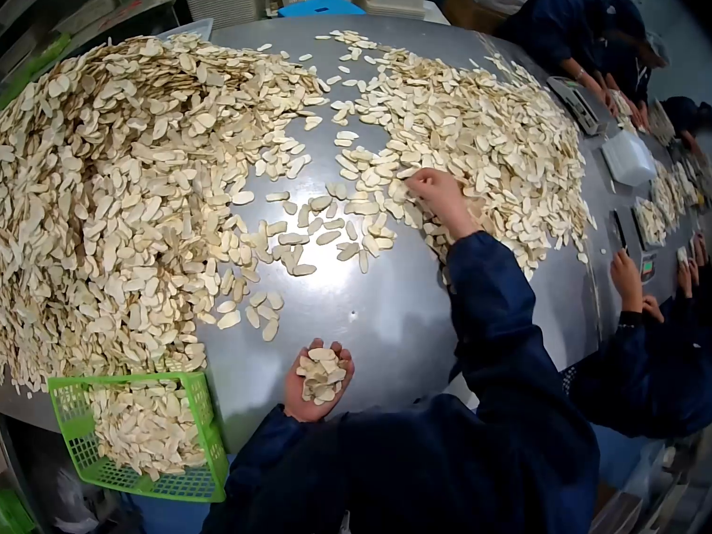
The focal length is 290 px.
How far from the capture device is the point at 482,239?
39.3 cm

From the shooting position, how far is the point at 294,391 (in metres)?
0.388

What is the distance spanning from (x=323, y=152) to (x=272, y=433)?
488 millimetres

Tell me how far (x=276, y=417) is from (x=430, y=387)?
0.258 metres

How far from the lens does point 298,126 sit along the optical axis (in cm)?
52.1

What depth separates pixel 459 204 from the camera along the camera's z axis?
416 millimetres

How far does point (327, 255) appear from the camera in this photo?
48.0 centimetres

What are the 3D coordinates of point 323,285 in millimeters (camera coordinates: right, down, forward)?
(-53, 29, 468)

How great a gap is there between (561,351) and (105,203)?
2.906ft

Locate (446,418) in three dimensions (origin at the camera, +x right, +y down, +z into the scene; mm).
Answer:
(101, 163, 273)

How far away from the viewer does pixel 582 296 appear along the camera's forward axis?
0.548 meters

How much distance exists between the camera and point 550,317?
51.4 cm

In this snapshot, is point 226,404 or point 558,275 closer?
point 226,404

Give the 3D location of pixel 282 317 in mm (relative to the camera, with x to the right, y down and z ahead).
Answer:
(-117, 81, 449)

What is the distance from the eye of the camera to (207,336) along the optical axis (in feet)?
1.409

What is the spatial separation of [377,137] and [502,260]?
13.30 inches

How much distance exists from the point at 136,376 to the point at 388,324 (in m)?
0.439

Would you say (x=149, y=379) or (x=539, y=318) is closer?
(x=149, y=379)

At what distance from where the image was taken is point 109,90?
23.3cm

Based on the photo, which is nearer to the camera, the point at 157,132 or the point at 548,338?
the point at 157,132

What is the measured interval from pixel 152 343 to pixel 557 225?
83.0 cm
